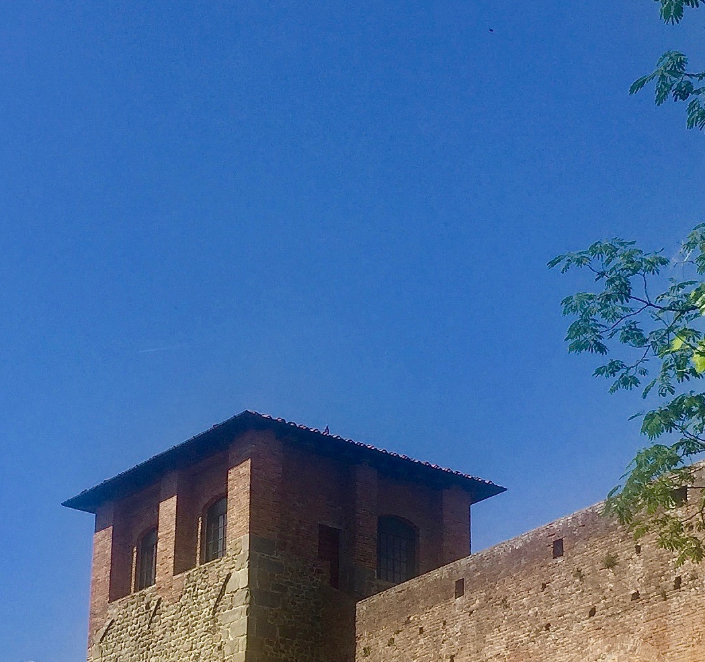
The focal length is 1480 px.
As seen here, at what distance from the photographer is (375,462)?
22778mm

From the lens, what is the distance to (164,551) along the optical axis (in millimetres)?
22712

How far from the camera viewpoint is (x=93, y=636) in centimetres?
2339

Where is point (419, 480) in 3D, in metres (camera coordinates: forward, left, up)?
(23.30, -1.05, -2.36)

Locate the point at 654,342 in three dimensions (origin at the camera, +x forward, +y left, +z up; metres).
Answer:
(10.89, -2.18, -0.09)

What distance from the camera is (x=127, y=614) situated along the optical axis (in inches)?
900

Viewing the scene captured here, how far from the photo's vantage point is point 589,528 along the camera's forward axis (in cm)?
1702

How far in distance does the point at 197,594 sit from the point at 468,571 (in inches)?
187

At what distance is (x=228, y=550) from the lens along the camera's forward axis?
2146 cm

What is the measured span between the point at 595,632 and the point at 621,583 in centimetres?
64

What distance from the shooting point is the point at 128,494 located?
24245 mm

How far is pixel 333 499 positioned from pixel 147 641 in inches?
141

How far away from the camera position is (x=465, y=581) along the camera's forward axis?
61.7 feet

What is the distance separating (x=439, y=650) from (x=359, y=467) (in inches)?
171

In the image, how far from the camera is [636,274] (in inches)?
435

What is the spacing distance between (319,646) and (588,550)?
5530 mm

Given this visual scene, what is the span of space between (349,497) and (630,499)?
40.2 ft

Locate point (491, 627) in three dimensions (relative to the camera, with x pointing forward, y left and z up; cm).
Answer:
(1809, -171, -364)
